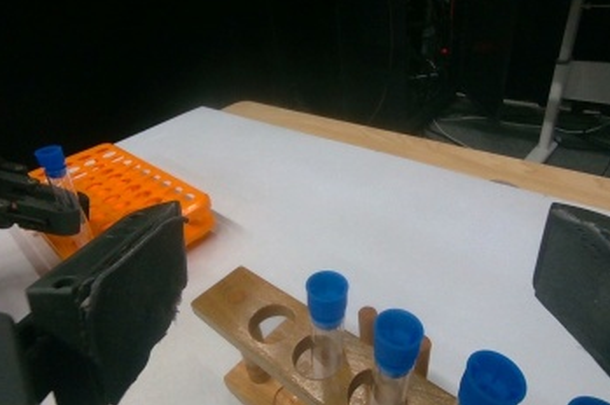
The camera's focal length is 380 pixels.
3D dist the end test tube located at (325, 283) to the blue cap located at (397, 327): 3 centimeters.
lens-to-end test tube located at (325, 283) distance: 15 centimeters.
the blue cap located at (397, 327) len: 2 centimeters.
